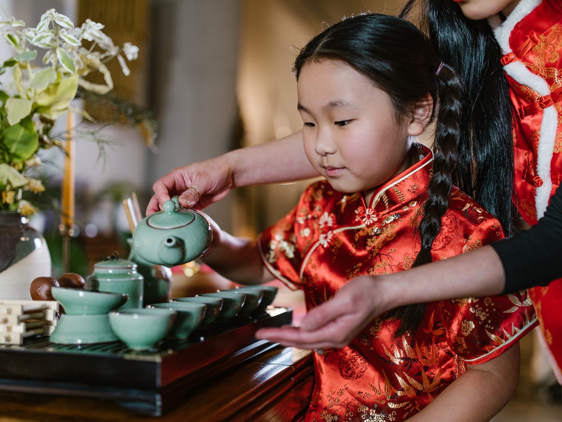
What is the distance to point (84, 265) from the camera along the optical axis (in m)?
2.33

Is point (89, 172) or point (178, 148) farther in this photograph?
point (178, 148)

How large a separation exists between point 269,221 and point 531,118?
13.3 ft

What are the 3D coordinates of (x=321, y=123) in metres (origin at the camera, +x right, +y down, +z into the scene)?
(0.07, -0.16, 0.92)

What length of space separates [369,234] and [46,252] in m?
0.70

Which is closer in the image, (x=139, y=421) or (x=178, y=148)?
(x=139, y=421)

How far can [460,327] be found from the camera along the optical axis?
0.86 meters

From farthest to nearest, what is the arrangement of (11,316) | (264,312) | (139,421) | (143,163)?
(143,163) > (264,312) > (11,316) > (139,421)

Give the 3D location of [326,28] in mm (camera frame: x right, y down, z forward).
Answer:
(95, -384, 1068)

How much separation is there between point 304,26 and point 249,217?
197 centimetres

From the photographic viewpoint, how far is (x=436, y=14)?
1.09 metres

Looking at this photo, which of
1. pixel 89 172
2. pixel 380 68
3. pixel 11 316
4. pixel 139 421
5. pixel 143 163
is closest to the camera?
pixel 139 421

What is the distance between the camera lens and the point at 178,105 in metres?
4.24

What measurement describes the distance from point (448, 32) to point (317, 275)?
0.59 meters

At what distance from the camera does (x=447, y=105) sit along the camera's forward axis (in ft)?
3.32

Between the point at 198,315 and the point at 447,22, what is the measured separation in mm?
797

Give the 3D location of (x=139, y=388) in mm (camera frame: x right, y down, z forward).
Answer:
(-179, 224, 641)

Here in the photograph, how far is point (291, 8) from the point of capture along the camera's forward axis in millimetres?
4816

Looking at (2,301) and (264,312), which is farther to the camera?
(264,312)

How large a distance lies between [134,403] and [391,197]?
2.10 ft

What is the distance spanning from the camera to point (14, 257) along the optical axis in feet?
3.37

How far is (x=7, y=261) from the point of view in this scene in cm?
102

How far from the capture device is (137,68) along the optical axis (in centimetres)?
377
